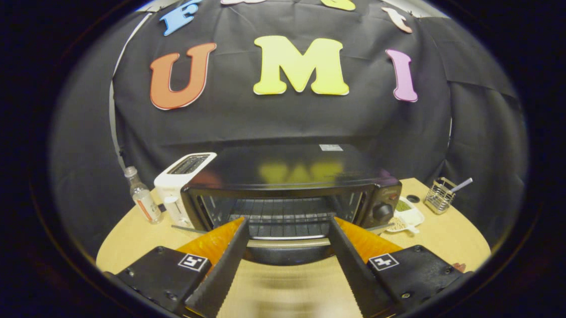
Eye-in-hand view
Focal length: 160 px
Compute the depth of the spot near x=406, y=217 in camera coordinates.
Approximately 12.3 inches.
Tell me if the toaster oven near x=286, y=186 is nearer to the camera than 20 inches. Write 1 for yes and 0 for no.
1
When you look at this picture and think about how far things are from the camera, which would you say is nearer, the point at x=220, y=247 or the point at x=329, y=58?
The point at x=220, y=247.
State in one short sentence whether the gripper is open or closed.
The gripper is open.
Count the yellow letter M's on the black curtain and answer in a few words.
One yellow M
Give the depth of the point at x=426, y=132 relative to the camera.
Approximately 22.2 inches.
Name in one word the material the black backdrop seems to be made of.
Fabric
